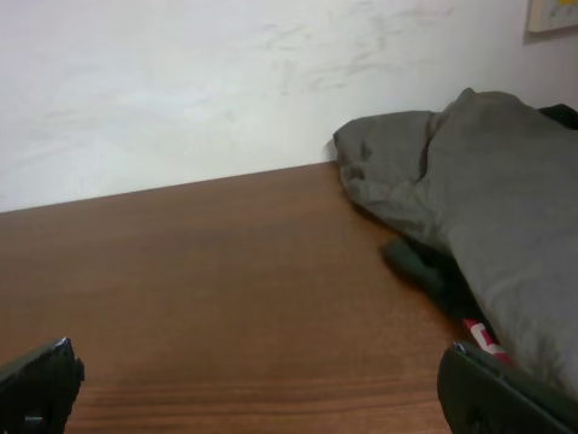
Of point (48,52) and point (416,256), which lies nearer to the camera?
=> point (416,256)
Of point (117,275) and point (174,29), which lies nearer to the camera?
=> point (117,275)
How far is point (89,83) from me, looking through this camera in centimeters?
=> 54.9
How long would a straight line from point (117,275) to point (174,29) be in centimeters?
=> 33.8
